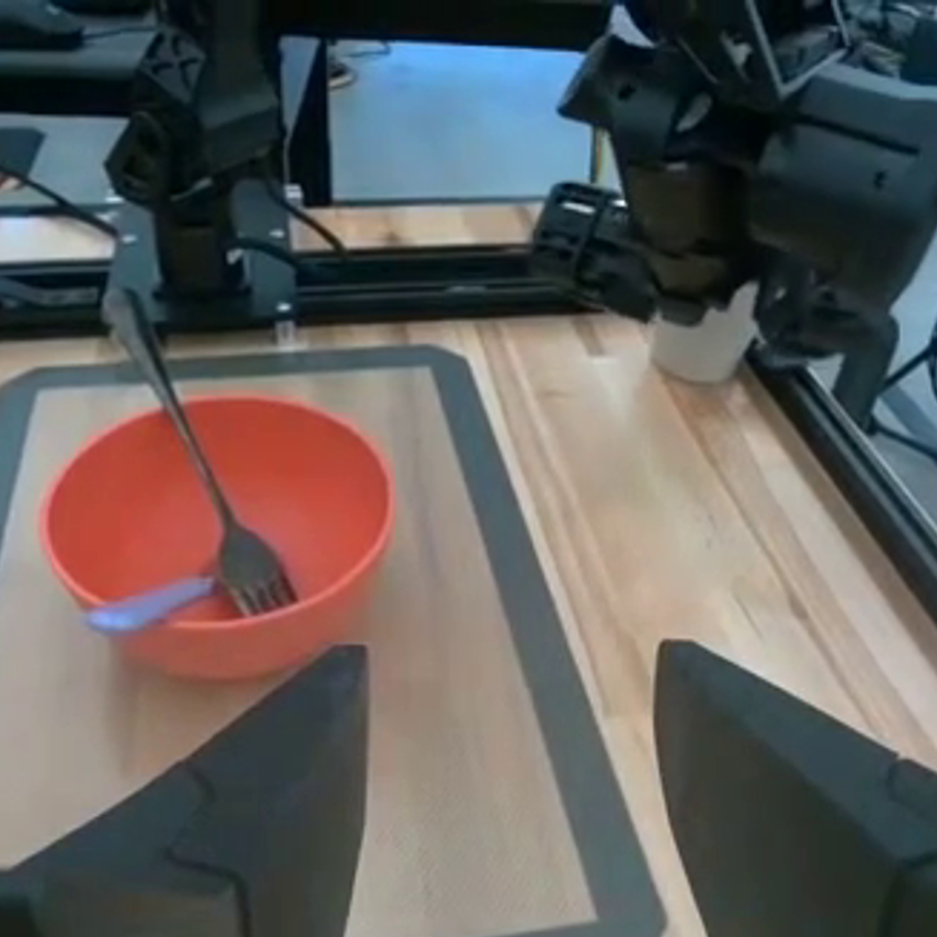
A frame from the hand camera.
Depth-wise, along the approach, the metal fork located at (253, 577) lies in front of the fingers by 290 mm.
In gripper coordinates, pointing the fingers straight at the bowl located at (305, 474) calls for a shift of 76 mm to the left and 85 mm down.
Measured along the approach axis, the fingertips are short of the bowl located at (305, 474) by 346 mm.
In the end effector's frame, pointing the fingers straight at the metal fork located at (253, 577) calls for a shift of 94 mm to the left and 117 mm down.
